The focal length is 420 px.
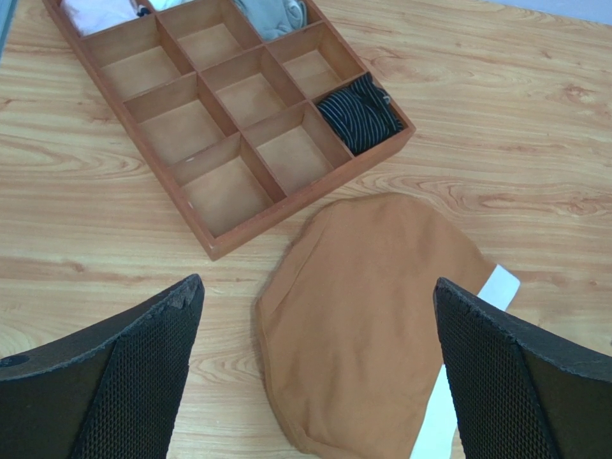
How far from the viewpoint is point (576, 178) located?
1.780 ft

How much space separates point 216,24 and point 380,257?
345 millimetres

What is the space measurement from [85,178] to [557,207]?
0.56m

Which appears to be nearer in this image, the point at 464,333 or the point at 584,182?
the point at 464,333

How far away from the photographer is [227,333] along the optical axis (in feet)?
1.30

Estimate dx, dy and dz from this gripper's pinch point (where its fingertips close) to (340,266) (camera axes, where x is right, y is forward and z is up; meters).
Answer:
(0.033, 0.292, -0.019)

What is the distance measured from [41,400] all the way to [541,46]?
2.463 feet

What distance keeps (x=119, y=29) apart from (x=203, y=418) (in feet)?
1.32

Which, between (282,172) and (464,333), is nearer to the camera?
(464,333)

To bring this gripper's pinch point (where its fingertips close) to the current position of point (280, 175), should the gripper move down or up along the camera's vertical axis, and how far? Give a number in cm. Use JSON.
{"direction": "up", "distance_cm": 8.0}

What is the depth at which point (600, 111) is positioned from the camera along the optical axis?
0.59 meters

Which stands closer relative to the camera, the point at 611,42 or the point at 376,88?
the point at 376,88

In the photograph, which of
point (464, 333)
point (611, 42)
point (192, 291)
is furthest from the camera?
point (611, 42)

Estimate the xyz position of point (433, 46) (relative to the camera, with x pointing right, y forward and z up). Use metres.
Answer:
(0.179, 0.576, 0.257)

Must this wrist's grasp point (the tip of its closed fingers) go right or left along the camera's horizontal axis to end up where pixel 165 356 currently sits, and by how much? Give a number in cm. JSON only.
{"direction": "left", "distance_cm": 4.3}

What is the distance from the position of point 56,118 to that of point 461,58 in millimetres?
517

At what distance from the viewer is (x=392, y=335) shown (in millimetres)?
426

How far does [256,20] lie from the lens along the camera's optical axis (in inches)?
19.14

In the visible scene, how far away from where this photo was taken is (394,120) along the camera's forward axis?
1.498ft

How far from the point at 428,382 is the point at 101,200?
378 mm

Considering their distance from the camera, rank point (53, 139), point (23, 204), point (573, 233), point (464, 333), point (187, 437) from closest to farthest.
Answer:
point (464, 333) → point (187, 437) → point (23, 204) → point (53, 139) → point (573, 233)

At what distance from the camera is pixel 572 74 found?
61.0 cm

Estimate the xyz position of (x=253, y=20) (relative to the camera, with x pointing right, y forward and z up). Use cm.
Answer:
(-6.1, 48.5, 24.4)

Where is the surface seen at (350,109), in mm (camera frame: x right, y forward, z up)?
(49, 445, 128)

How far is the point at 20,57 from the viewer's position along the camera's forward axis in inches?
18.02

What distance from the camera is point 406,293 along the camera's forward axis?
17.48 inches

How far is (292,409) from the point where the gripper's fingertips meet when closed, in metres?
0.28
